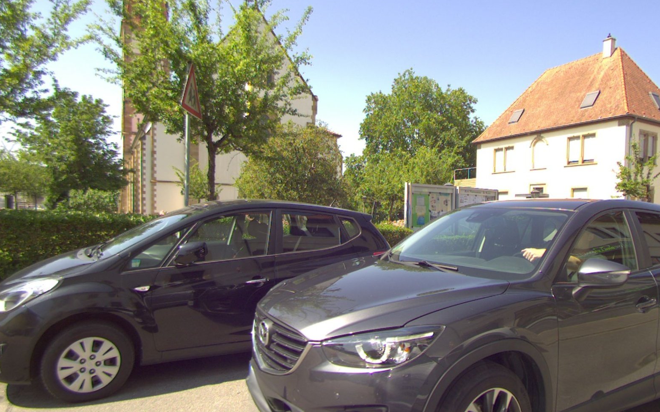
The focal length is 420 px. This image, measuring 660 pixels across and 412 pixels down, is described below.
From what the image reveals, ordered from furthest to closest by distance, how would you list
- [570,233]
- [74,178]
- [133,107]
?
[74,178] → [133,107] → [570,233]

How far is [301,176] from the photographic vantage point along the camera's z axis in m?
17.1

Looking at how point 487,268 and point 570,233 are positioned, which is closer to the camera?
point 487,268

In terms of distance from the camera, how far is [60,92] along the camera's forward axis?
6207 mm

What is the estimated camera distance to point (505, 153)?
33.5 meters

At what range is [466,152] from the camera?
188 ft

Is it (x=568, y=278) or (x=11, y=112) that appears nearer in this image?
(x=568, y=278)

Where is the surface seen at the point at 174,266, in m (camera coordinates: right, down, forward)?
(-1.33, 0.50, 3.59)

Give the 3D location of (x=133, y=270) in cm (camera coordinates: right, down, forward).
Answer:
(-163, 52, 349)

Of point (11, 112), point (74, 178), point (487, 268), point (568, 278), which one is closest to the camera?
point (568, 278)

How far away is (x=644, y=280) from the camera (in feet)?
8.63

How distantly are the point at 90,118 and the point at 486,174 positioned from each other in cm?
3378

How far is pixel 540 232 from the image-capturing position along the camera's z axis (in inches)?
156

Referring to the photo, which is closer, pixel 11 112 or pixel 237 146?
pixel 11 112

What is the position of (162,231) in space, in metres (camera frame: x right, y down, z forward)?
(-1.45, 0.22, 3.65)

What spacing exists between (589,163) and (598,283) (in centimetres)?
2941

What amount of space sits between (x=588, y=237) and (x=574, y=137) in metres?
30.2

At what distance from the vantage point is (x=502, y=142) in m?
33.5

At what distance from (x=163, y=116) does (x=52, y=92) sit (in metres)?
1.53

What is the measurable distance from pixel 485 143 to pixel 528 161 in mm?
4602

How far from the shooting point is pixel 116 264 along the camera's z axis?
3429 millimetres

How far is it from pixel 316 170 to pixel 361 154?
42261 mm

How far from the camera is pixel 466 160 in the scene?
57.4 m
